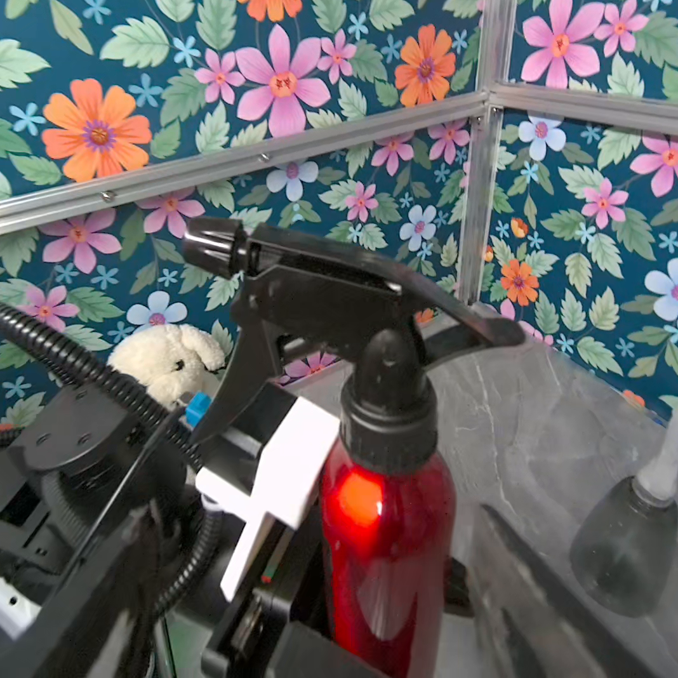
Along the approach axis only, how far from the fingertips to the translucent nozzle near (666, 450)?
About 0.223 meters.
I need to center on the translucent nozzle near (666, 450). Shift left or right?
Right.
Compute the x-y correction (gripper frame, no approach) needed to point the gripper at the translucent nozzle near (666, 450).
0.327 meters right and 0.207 meters down.
